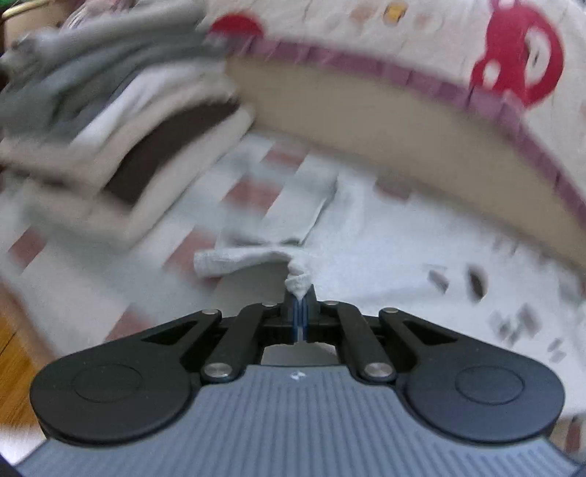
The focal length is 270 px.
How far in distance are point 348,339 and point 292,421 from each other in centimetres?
3.7

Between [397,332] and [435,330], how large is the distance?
0.048 feet

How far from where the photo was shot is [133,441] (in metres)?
0.035

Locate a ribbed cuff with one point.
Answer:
[220, 262]

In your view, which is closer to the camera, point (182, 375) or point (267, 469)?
point (267, 469)

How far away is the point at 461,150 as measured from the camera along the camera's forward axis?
14.45 inches

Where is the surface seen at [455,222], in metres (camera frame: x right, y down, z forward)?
(0.215, -0.019, 0.324)

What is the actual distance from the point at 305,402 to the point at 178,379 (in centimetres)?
3.1

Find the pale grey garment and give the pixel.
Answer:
(366, 244)

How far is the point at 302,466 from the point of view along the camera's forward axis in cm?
3.4

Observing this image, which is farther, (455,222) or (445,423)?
(455,222)

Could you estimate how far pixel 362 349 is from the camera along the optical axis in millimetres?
71

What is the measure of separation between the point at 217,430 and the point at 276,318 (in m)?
0.063

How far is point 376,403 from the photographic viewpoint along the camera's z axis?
5.0cm

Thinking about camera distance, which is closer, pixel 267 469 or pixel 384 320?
pixel 267 469

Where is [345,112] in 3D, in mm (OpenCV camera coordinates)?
(78, -201, 401)

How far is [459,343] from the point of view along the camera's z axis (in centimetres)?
6.6

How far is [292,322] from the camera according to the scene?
10.0cm

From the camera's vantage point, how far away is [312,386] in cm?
5.7
